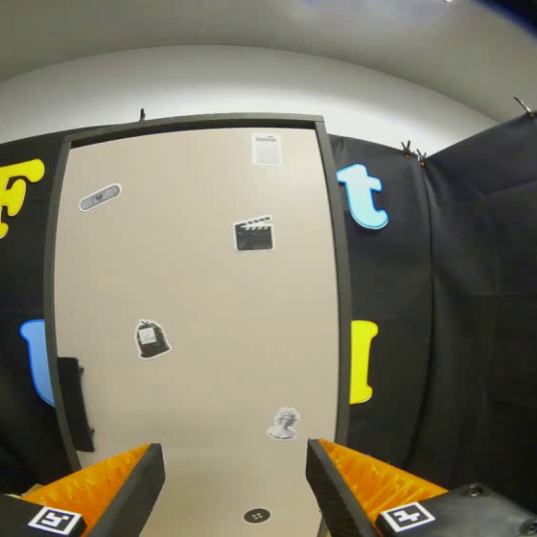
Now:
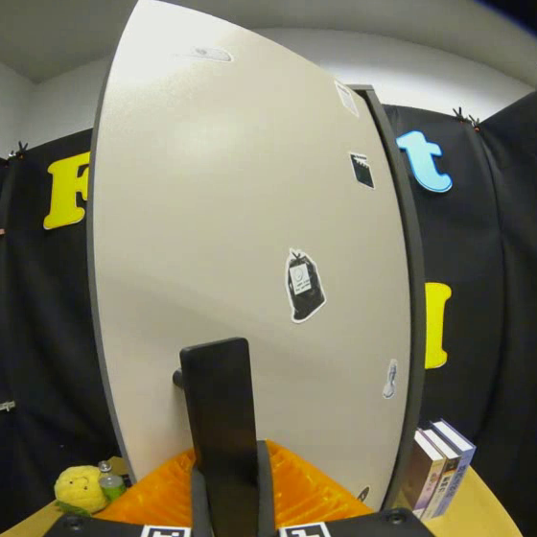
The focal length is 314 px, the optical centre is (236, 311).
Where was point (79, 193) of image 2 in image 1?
[5, 207]
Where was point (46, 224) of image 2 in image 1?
out of view
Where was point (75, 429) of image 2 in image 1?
out of view
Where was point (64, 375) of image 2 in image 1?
out of view
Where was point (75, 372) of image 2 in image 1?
out of view
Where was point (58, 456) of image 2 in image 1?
out of view
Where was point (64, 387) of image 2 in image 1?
out of view
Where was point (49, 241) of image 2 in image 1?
out of view
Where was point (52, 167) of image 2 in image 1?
out of view
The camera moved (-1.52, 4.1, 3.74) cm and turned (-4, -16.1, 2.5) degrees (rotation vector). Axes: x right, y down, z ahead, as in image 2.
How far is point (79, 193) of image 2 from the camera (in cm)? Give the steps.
In image 1: (5, 207)
Lens distortion: too large to triangulate
Depth ≈ 85.0 cm
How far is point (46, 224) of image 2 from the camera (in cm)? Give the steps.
In image 1: out of view, so can't triangulate
Depth ≈ 86.1 cm
